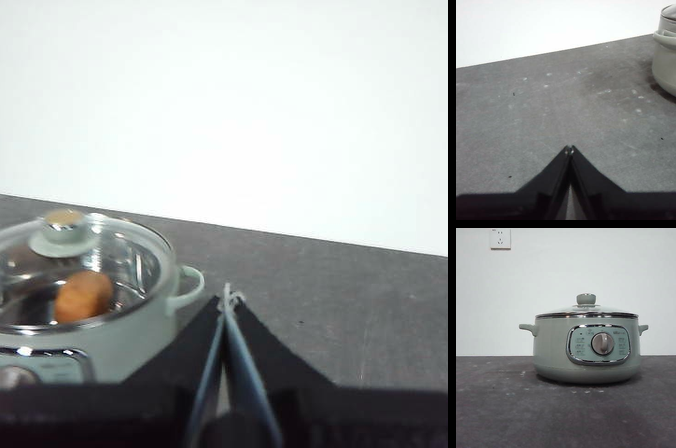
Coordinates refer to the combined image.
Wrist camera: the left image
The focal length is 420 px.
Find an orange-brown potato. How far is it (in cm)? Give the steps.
Pixel: (82, 294)
Endpoints: (55, 296), (113, 296)
Size in pixels = 113 - 55 = 58 px
Physical size ≈ 6.7 cm
Distance = focal length · physical size / size in pixels = 420 · 6.7 / 58 = 48.5 cm
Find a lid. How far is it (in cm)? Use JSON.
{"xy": [63, 252], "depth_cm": 43.9}
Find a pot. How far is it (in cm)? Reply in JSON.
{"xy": [133, 350], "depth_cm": 42.0}
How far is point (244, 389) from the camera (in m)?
0.09
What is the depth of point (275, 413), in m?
0.07
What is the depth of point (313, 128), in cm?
76.7
